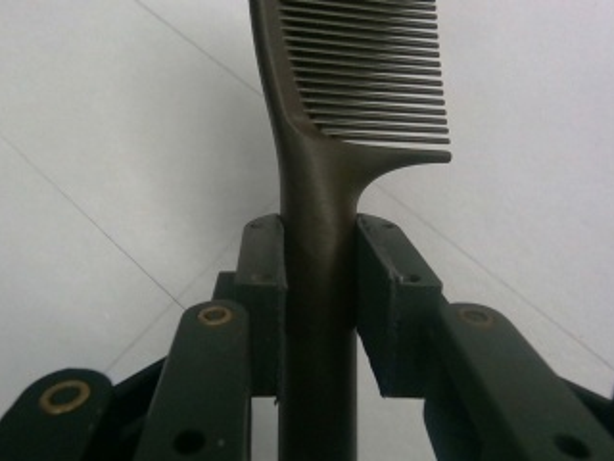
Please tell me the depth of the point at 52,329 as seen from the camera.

146 mm

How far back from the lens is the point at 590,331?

174 mm

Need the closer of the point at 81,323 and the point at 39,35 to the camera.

the point at 81,323

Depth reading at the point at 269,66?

87 mm

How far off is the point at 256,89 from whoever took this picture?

193 mm

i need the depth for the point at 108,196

166 mm

